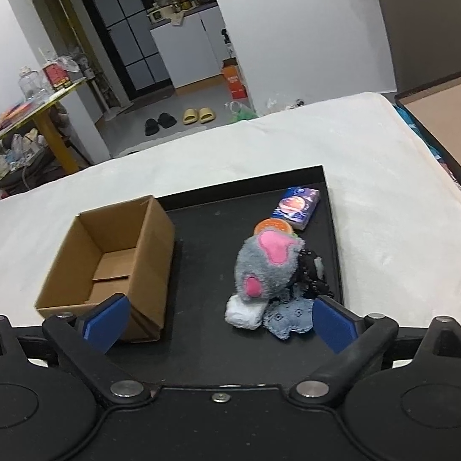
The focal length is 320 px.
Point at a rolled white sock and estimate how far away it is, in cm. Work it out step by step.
Pixel: (244, 313)
Endpoints: (241, 328), (247, 303)
Span in the image = sqrt((247 - 241)^2 + (328 - 303)^2) = 26 px
Real span ≈ 2.7 cm
Depth = focal length * real span / span in the image = 320 * 2.7 / 26 = 33.2 cm
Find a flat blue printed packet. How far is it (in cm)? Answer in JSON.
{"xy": [297, 207], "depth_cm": 40.7}
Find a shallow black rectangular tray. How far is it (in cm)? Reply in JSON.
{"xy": [333, 239], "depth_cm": 36.5}
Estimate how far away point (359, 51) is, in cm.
126.0
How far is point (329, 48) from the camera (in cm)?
127.9
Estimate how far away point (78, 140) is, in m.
1.73
